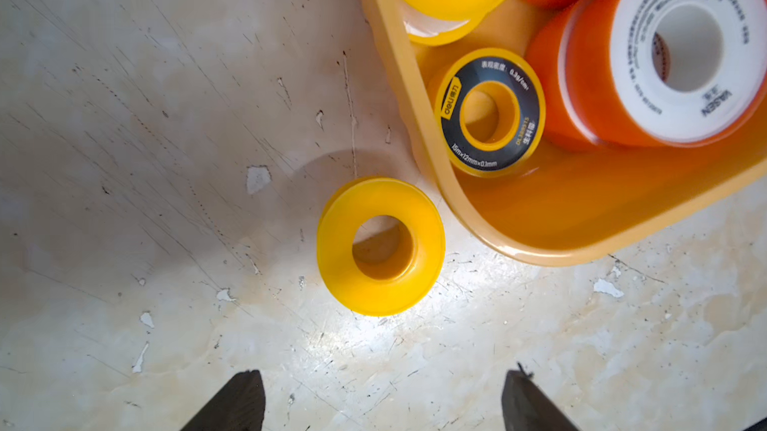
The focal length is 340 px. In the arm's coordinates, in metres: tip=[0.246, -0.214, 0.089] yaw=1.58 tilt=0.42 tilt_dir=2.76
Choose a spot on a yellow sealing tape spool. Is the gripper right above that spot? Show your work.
Yellow sealing tape spool: at (378, 288)
Spot straight below the gripper: (354, 319)
Gap right in the image ≈ 0.011 m
Gap up in the image ≈ 0.012 m
Image right, in the arm's axes = (cos(yaw), sin(yaw)) = (cos(1.58), sin(1.58)) = (-0.009, 1.000)
Image up, in the arm's axes = (-sin(yaw), cos(yaw)) = (-1.000, -0.009)
Move = gap right × image right + gap up × image up = 0.011 × (-0.009, 1.000) + 0.012 × (-1.000, -0.009) = (-0.012, 0.011) m
Goal = tip + move = (0.246, -0.214) + (-0.012, 0.011) = (0.234, -0.203) m
Length of the move = √((-0.012)² + 0.011²) = 0.016 m
Lined up (within 0.02 m)? 0.016 < 0.02, so yes
